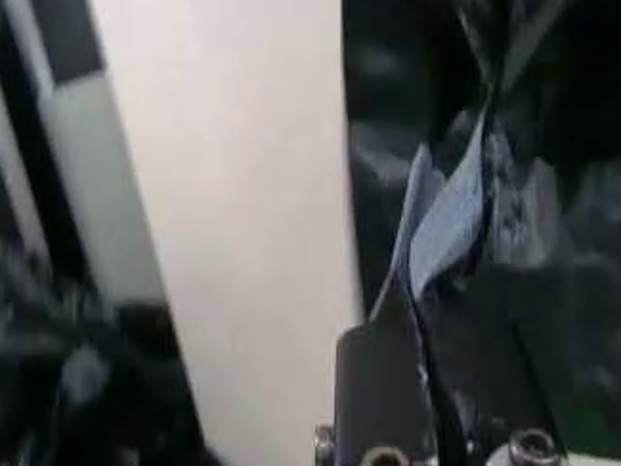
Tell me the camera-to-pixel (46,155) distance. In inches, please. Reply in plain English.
Approximately 45.2 inches.
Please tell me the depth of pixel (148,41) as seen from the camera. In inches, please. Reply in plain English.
Pixel (148,41) sits about 26.7 inches away.
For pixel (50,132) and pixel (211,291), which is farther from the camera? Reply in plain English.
That would be pixel (50,132).
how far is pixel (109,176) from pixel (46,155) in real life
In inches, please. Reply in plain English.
Estimated: 6.4 inches.
